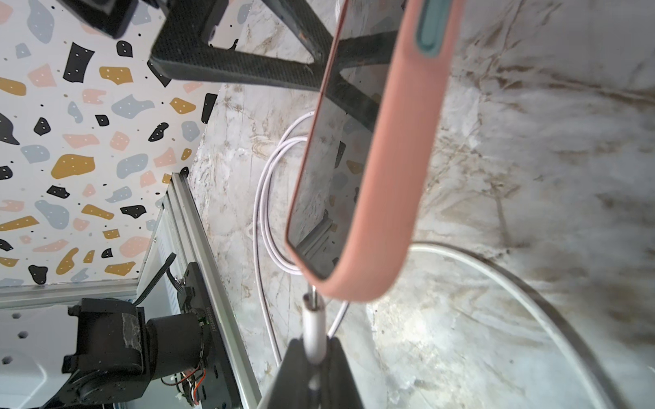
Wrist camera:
Is the spot at x=64, y=189 or the spot at x=588, y=177 the nearer one?
Answer:
The spot at x=588, y=177.
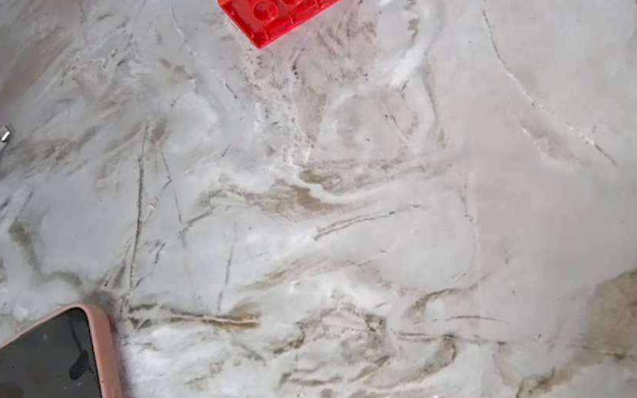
Is the spot at x=476, y=378 or the spot at x=236, y=0 the nearer one?
Answer:
The spot at x=476, y=378.
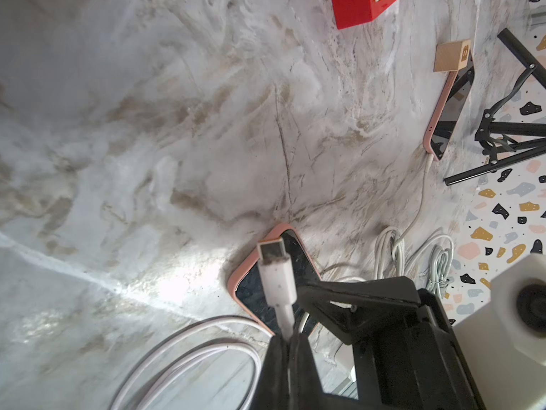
Is the spot at x=102, y=235 or the spot at x=212, y=140 the nearer one?
Answer:
The spot at x=102, y=235.
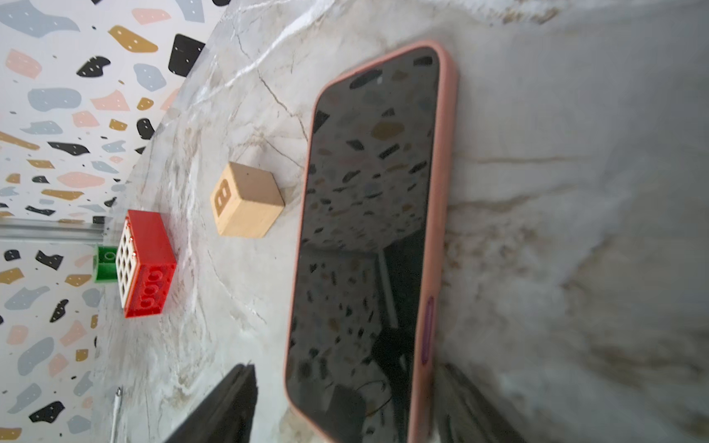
Is the spot at x=297, y=297 or the spot at x=217, y=93 the nearer one?
Answer:
The spot at x=297, y=297.
